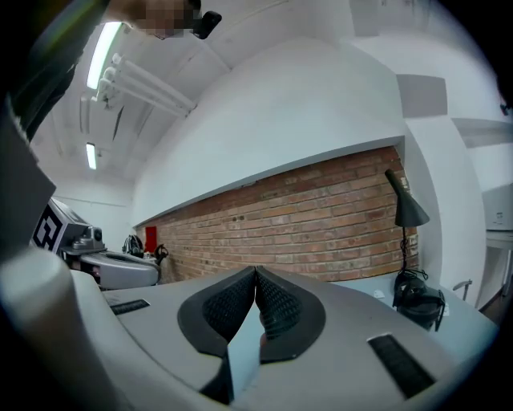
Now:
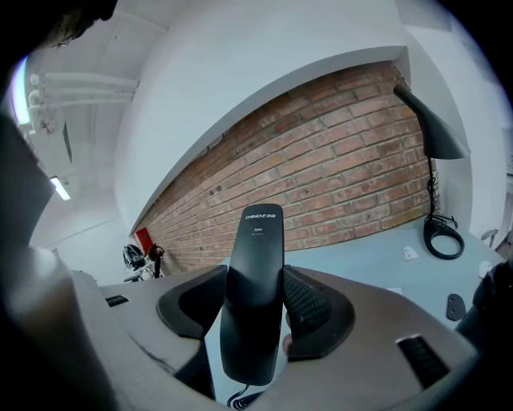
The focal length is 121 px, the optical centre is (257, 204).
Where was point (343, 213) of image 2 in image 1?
[332, 259]
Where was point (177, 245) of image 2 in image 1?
[183, 253]
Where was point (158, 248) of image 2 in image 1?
[163, 249]
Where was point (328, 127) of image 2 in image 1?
[331, 194]
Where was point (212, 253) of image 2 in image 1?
[216, 269]
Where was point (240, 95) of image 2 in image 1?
[277, 161]
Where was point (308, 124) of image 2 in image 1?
[318, 189]
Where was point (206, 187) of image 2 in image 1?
[231, 213]
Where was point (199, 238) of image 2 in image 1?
[208, 253]
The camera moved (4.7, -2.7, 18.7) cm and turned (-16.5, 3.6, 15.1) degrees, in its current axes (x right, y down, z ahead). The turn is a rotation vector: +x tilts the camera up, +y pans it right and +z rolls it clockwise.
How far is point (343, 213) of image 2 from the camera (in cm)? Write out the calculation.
Same point in image 1: (332, 259)
Lens distortion: too large to triangulate
Estimated depth ≈ 43.4 cm
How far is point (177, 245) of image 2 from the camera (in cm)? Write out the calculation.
Same point in image 1: (183, 253)
Lens distortion: too large to triangulate
Estimated depth ≈ 113.1 cm
